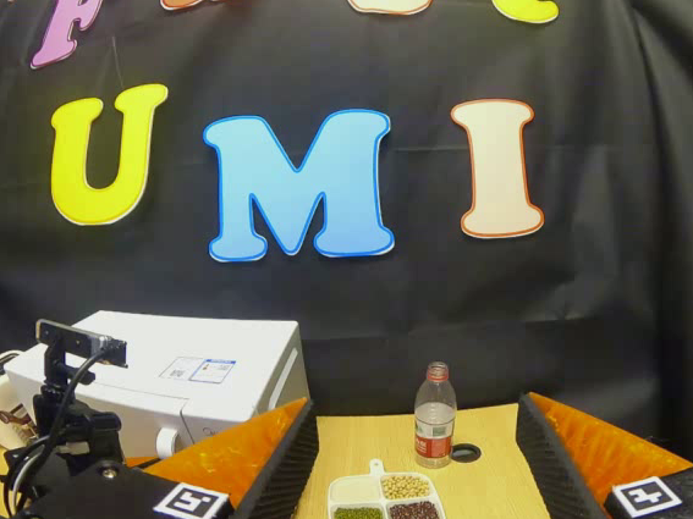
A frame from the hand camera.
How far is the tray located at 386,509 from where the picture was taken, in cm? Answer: About 44.5 cm.
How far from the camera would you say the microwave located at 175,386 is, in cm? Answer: Its depth is about 41.9 cm.
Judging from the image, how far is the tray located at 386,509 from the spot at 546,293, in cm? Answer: Just about 55.8 cm.
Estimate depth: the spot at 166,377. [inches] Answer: Around 17.3 in.
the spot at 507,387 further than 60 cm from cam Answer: Yes
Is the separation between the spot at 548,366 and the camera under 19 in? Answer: No
